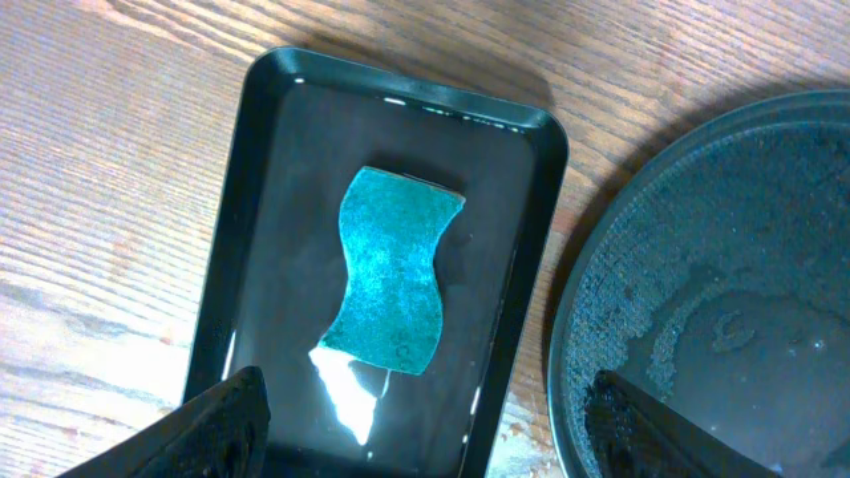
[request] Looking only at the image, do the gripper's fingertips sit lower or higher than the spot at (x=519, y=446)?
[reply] The gripper's fingertips are higher in the image.
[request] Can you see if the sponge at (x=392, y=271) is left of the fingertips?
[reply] yep
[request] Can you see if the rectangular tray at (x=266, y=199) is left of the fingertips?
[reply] yep
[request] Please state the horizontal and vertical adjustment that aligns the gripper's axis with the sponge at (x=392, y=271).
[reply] To center the sponge at (x=392, y=271) on the tool axis, the gripper moves 2.1 centimetres to the left and 6.0 centimetres down.
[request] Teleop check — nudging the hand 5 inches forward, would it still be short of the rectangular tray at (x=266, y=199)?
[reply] yep
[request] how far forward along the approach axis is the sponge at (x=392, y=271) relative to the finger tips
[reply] 15.5 centimetres along the approach axis.
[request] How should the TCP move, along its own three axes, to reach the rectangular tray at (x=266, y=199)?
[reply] It's 10.6 centimetres to the left, 2.8 centimetres down and 19.4 centimetres forward.
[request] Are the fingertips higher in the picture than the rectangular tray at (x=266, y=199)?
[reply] Nope.
